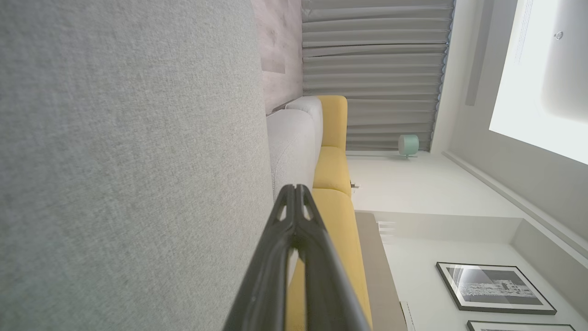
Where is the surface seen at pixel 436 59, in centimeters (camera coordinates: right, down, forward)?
(200.1, -162.4, 307.6)

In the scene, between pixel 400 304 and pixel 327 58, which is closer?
pixel 400 304

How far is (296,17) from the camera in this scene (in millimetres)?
2735

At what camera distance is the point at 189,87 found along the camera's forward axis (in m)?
0.183

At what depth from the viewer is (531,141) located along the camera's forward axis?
78.33 inches

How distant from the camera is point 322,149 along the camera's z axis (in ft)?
8.944

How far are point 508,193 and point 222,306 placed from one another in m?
2.896

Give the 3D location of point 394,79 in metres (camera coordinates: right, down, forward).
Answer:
(1.481, -1.411, 3.255)

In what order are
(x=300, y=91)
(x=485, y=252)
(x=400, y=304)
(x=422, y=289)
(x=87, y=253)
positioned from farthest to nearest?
(x=300, y=91) → (x=485, y=252) → (x=422, y=289) → (x=400, y=304) → (x=87, y=253)

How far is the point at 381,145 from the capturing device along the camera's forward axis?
3.665 meters

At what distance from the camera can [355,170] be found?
2942 mm

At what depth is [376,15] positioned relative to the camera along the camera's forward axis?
2.985 meters

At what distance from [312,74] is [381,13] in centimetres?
121.3

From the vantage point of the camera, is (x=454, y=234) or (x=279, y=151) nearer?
(x=279, y=151)

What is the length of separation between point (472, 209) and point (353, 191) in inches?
41.88

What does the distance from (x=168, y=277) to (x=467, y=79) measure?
406.0cm

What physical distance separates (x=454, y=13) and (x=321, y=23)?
1737mm

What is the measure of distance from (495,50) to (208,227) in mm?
3643

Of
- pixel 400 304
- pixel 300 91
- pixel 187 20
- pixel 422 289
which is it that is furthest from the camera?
pixel 300 91

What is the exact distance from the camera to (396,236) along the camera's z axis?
2051 mm

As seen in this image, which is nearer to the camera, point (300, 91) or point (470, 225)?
point (470, 225)

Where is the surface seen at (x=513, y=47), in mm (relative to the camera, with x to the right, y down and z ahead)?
(2282, -1334, 2188)

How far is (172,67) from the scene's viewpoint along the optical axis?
16.4 cm
